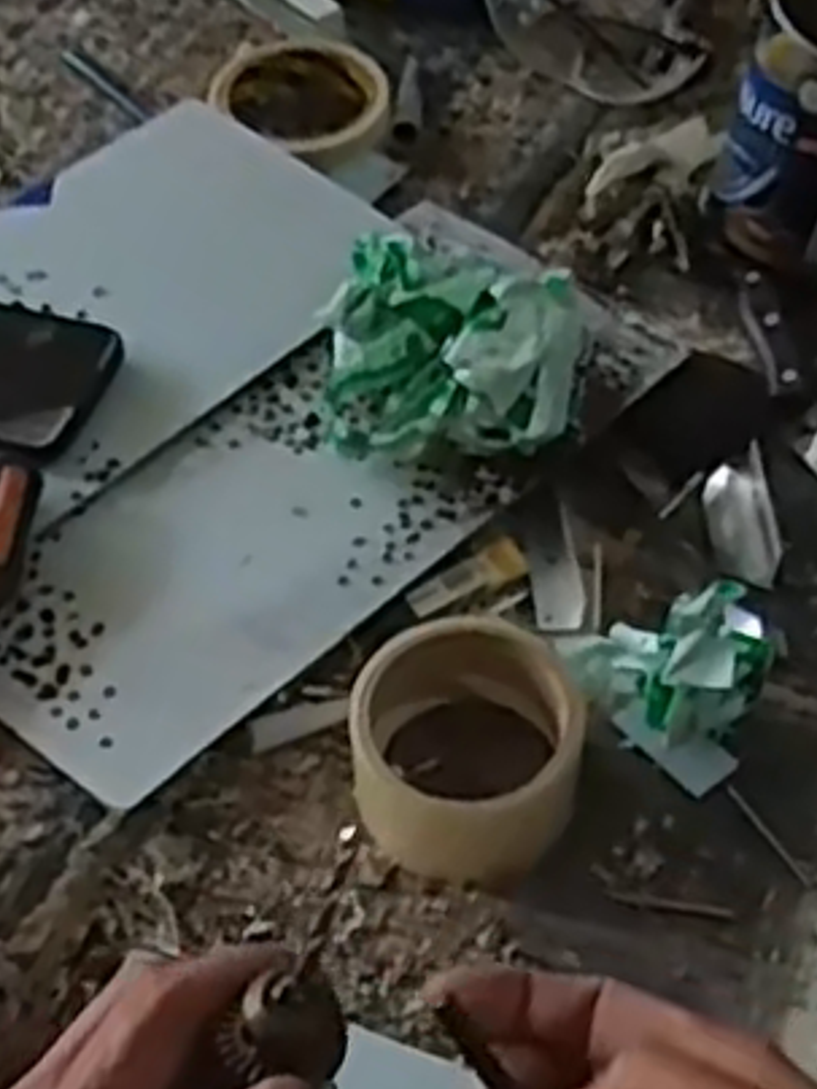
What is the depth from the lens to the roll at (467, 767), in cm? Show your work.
Opposite edges: (467, 615), (467, 884)
True size across the view: about 10.1 cm
Apparent size = 884 - 615 = 269 px
Focal length: about 1520 px
Distance = focal length * true size / apparent size = 1520 * 10.1 / 269 = 57.1 cm
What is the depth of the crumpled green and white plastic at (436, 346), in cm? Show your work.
Opposite edges: (332, 346), (584, 346)
True size across the view: about 11.2 cm
Apparent size = 584 - 332 = 252 px
Distance = focal length * true size / apparent size = 1520 * 11.2 / 252 = 67.6 cm
